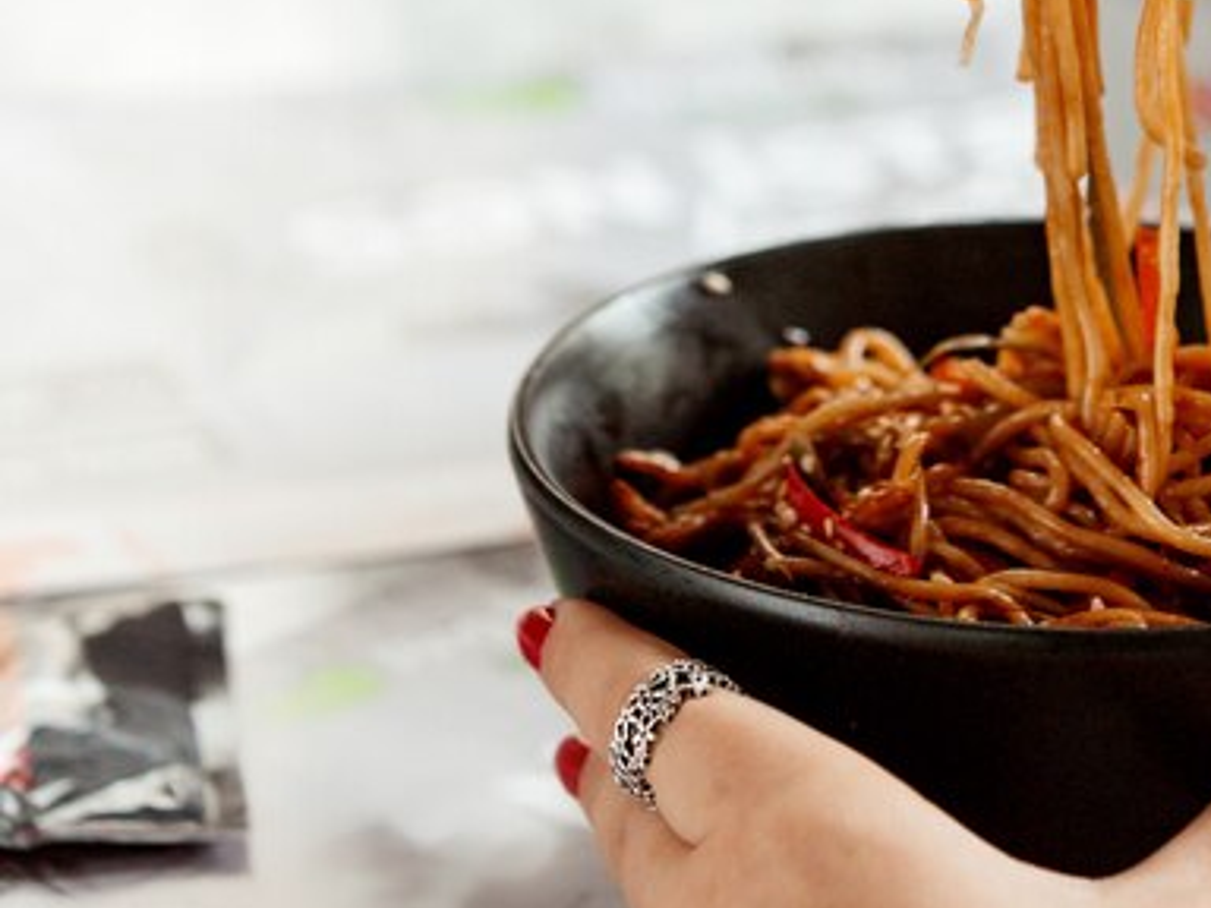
3D distance between the bowl of noodles near [1070, 556] and the silver ring near [657, 720]: 0.074 m
depth reading for the bowl of noodles near [1070, 556]: 0.607 m
the silver ring near [657, 720] depth estimate: 0.558 m
the surface at [4, 427] depth from viewpoint: 0.749 m
less depth (the surface at [238, 471] vs the surface at [935, 468]): the surface at [935, 468]
